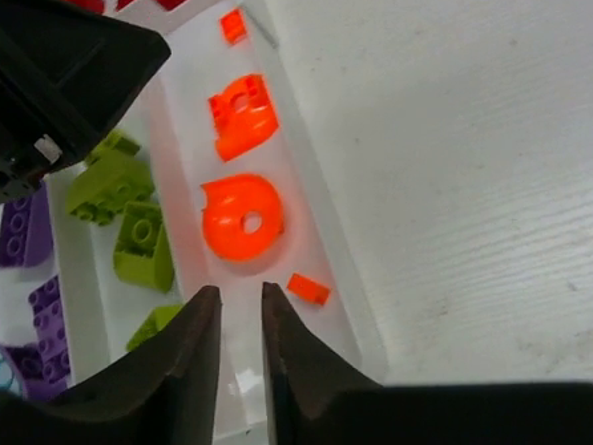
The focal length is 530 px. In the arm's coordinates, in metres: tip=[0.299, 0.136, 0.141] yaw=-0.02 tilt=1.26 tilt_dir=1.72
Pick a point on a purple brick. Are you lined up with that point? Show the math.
Purple brick: at (24, 243)
Spot straight below the gripper: (357, 337)
Error right in the picture ≈ -0.218 m
Error up in the picture ≈ 0.077 m
Picture right, in the arm's axes = (cos(yaw), sin(yaw)) = (cos(-0.02), sin(-0.02)) = (1.000, -0.020)
Picture up, in the arm's axes = (-sin(yaw), cos(yaw)) = (0.020, 1.000)
Move = error right × picture right + error up × picture up = -0.218 × (1.000, -0.020) + 0.077 × (0.020, 1.000) = (-0.216, 0.081) m
Target = tip + move = (0.299, 0.136) + (-0.216, 0.081) = (0.083, 0.217) m
Distance to move = √((-0.216)² + 0.081²) = 0.231 m
Lined up (within 0.02 m)? 0.231 ≥ 0.02, so no
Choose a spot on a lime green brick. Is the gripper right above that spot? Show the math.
Lime green brick: at (142, 261)
Spot straight below the gripper: (357, 337)
Error right in the picture ≈ -0.116 m
Error up in the picture ≈ 0.050 m
Picture right, in the arm's axes = (cos(yaw), sin(yaw)) = (cos(-0.02), sin(-0.02)) = (1.000, -0.020)
Picture up, in the arm's axes = (-sin(yaw), cos(yaw)) = (0.020, 1.000)
Move = error right × picture right + error up × picture up = -0.116 × (1.000, -0.020) + 0.050 × (0.020, 1.000) = (-0.115, 0.052) m
Target = tip + move = (0.299, 0.136) + (-0.115, 0.052) = (0.184, 0.188) m
Distance to move = √((-0.115)² + 0.052²) = 0.126 m
Lined up (within 0.02 m)? 0.126 ≥ 0.02, so no
